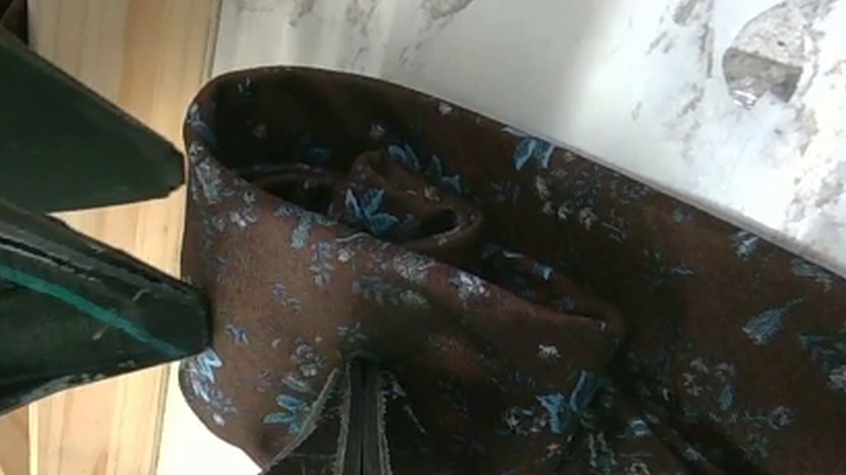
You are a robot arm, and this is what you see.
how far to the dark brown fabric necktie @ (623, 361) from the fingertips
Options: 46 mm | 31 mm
46 mm
